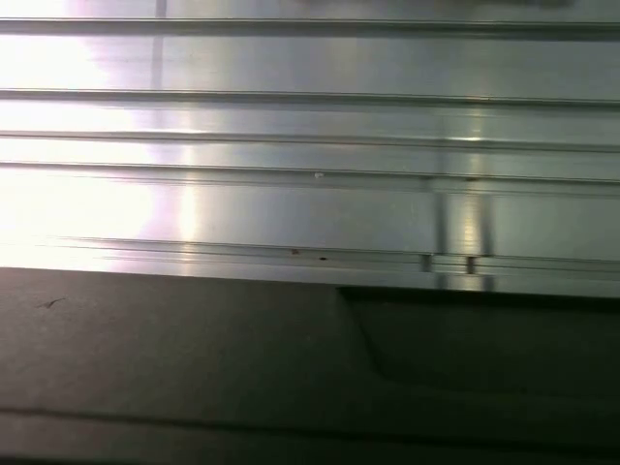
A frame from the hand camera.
> If I'm looking through this camera, how far away is the spot at (171, 63), in centimeters? Return JSON.
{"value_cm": 19.2}
> Tell me how far it is between the spot at (589, 68) and the spot at (171, 63). Answer in centimeters. Return JSON.
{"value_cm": 20.8}
> From where this photo was taken, how far away is the spot at (355, 61), in centimeters? Return JSON.
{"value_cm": 18.9}
> Say the depth of the spot at (477, 55). Answer in centimeters. Return JSON.
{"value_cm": 18.9}
> How far away does the spot at (589, 68) sit from the point where this was shot, in centimeters? Return JSON.
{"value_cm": 18.8}
